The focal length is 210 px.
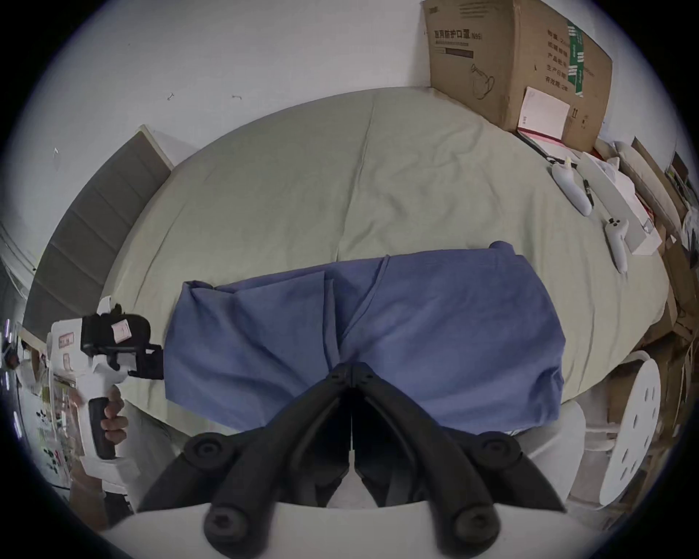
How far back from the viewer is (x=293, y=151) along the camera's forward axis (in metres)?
0.408

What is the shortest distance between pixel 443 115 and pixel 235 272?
62.9cm

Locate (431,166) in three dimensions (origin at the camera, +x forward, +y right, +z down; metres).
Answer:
(0.296, 0.137, -0.191)

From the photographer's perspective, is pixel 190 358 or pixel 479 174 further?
pixel 479 174

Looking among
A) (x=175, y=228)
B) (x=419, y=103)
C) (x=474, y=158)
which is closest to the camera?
(x=474, y=158)

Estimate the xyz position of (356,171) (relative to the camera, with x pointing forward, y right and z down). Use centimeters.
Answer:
(31.6, 1.3, -18.2)

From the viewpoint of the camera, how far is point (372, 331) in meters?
0.177

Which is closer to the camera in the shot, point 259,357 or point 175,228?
point 259,357

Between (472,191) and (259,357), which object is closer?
(259,357)

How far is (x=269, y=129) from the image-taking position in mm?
568

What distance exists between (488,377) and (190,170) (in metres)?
1.039

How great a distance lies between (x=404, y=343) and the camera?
16.6cm

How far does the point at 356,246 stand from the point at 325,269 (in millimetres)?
46

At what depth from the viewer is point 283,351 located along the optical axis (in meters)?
0.187

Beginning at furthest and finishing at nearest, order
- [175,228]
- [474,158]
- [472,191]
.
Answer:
[175,228] > [474,158] > [472,191]

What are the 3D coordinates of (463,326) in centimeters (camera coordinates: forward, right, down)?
(16.2, 10.1, 4.2)

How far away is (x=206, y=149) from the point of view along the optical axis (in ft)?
2.380

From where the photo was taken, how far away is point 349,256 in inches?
9.20

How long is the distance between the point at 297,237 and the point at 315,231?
26mm

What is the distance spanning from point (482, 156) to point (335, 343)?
41.7 centimetres

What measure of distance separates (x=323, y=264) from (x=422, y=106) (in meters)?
0.624

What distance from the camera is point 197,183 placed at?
483 mm

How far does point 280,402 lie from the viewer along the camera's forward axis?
6.49 inches
